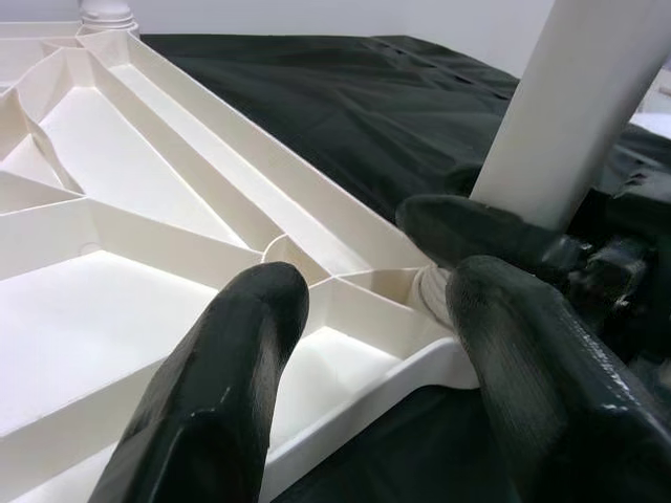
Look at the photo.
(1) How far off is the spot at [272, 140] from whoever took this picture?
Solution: Close to 26.4 cm.
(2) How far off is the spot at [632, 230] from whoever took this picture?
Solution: Close to 12.7 cm.
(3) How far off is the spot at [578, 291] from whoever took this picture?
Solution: Close to 12.0 cm.
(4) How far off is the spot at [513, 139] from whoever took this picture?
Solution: Close to 13.7 cm.
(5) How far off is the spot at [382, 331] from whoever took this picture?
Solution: Close to 17.7 cm.
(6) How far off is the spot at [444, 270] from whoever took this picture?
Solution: Close to 15.8 cm.
